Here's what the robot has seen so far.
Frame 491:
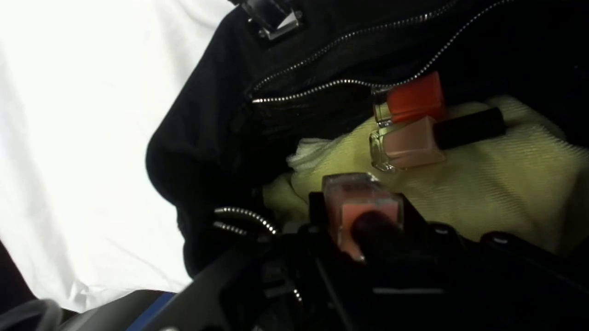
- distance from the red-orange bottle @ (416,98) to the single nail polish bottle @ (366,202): 9.7 centimetres
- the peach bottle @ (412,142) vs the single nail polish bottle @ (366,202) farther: The peach bottle
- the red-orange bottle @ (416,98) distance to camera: 20.3 centimetres
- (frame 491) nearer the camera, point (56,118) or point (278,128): Point (278,128)
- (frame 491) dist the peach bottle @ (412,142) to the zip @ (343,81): 6.3 centimetres
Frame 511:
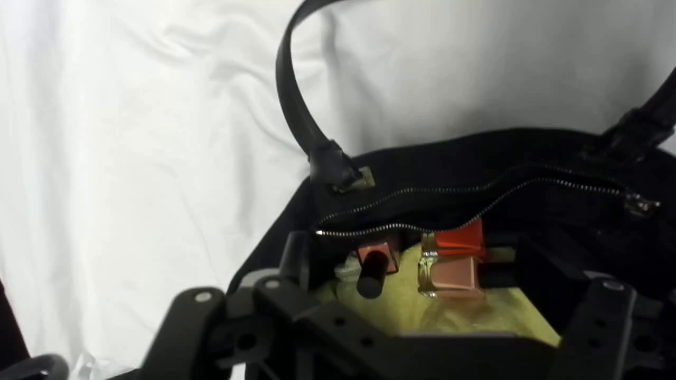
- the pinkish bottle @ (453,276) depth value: 27.8 centimetres
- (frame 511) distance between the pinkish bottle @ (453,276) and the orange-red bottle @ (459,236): 3.4 centimetres
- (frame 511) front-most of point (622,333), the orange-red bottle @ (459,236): Point (622,333)
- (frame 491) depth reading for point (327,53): 18.3 centimetres
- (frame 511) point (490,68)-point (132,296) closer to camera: Point (490,68)
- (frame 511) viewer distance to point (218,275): 40.9 centimetres
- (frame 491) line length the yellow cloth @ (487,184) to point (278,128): 13.3 centimetres
